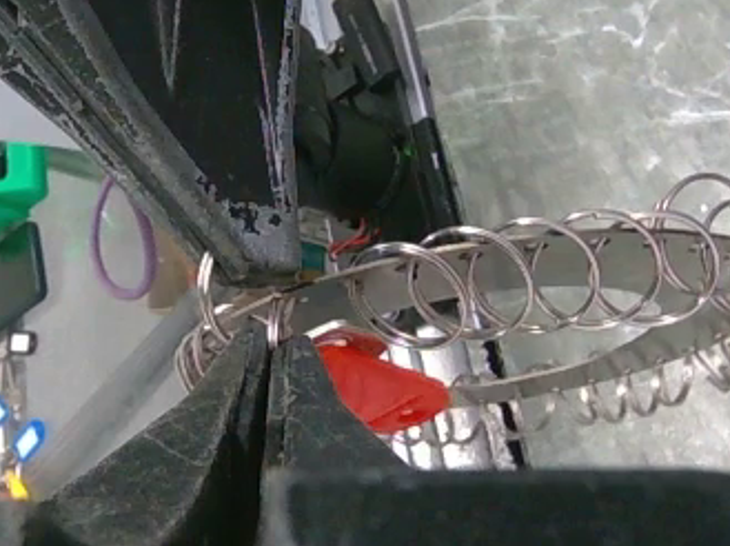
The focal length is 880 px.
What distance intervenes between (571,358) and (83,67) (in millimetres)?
339

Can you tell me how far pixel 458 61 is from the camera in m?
0.512

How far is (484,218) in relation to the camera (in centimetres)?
48.1

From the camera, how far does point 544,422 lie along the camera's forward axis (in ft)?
1.434

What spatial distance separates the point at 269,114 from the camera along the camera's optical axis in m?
0.159

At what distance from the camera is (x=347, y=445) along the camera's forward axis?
9.3 centimetres

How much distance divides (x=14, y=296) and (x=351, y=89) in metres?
0.416

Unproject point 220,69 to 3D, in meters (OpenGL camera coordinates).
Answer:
(-0.026, 0.036, -0.154)

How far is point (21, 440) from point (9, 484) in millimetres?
39

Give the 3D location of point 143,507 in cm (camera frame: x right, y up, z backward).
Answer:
(-1.9, -2.0, -7.4)

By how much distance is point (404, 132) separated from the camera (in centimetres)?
51.8

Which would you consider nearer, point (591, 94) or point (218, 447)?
point (218, 447)

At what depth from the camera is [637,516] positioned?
0.036 m

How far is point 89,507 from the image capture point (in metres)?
0.073

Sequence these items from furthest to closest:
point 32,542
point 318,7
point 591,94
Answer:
point 318,7 → point 591,94 → point 32,542

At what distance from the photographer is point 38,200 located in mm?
785

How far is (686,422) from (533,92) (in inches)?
7.43

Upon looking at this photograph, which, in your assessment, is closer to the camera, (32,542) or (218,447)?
(32,542)

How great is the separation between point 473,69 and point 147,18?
37.7cm

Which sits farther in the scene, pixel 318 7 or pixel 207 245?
pixel 318 7

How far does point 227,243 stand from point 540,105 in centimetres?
35.4

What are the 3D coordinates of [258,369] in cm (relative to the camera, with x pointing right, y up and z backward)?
(-1.6, -1.4, -13.0)

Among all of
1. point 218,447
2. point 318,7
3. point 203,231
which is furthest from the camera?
point 318,7
